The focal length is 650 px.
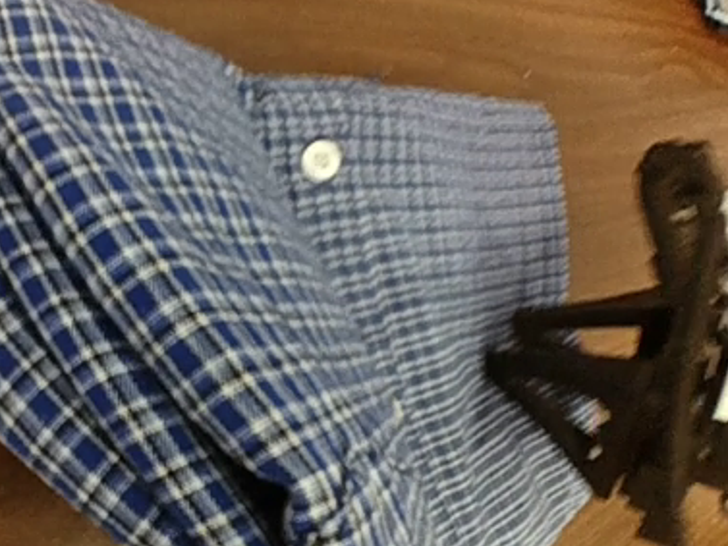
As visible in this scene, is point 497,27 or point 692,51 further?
point 692,51

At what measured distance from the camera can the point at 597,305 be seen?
27.1 cm

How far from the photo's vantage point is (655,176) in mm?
191

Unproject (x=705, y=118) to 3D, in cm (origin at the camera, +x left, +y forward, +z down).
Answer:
(-26.2, 44.6, -12.3)

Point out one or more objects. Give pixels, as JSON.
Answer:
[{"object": "shirt", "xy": [290, 330]}]

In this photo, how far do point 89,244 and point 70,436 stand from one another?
0.103 feet

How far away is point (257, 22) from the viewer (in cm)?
26.2

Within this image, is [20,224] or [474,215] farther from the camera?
[474,215]

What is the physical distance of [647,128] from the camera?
39.8 cm

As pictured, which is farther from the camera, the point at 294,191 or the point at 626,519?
the point at 626,519

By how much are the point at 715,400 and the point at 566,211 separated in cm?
15.8

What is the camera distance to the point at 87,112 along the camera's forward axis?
0.367ft

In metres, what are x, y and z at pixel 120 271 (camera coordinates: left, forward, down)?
(0.036, 0.092, -0.001)

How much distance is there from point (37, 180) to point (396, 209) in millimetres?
172

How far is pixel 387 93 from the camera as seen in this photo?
0.845 ft

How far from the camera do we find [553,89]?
0.352 meters

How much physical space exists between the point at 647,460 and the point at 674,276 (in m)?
0.073

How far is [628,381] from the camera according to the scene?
220mm
